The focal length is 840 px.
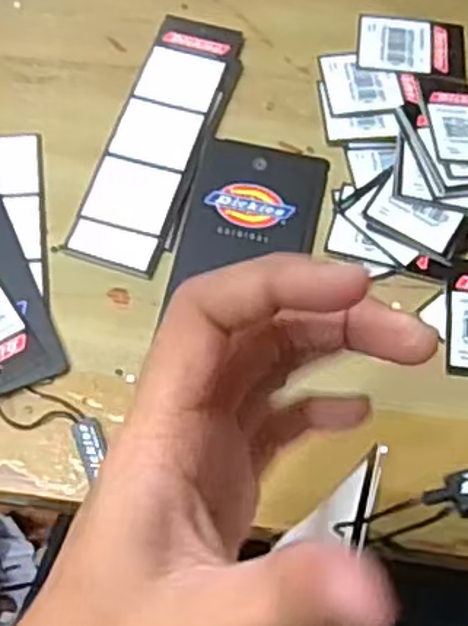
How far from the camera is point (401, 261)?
0.345 metres

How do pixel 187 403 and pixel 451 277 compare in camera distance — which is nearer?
pixel 187 403

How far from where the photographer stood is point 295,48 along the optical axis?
40.0cm

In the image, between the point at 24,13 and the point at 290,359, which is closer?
the point at 290,359

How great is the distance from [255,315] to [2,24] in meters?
0.288

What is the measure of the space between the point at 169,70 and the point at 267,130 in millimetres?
53

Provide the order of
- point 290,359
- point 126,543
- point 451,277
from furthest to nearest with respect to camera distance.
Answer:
point 451,277 > point 290,359 > point 126,543

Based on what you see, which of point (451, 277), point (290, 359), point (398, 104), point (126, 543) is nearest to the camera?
point (126, 543)

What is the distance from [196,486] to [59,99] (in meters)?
0.256

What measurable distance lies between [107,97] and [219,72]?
0.052 metres

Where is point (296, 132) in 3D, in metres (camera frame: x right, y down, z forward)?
(0.028, -0.080, 0.377)

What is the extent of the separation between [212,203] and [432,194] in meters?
0.092

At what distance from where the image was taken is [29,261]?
34.1 cm

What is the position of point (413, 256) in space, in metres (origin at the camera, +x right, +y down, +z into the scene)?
(0.073, -0.023, 0.345)

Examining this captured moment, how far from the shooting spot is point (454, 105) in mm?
375

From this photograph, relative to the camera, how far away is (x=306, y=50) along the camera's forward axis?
39.9cm

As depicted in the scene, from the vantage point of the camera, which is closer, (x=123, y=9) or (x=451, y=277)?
(x=451, y=277)

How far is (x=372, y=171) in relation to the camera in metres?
0.366

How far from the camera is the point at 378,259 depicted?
0.346 metres

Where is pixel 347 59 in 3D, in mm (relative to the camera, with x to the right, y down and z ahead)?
(53, -118, 395)

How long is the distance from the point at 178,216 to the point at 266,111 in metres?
0.070

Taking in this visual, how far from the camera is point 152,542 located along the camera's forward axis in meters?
0.171

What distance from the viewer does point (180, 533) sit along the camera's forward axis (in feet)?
0.567
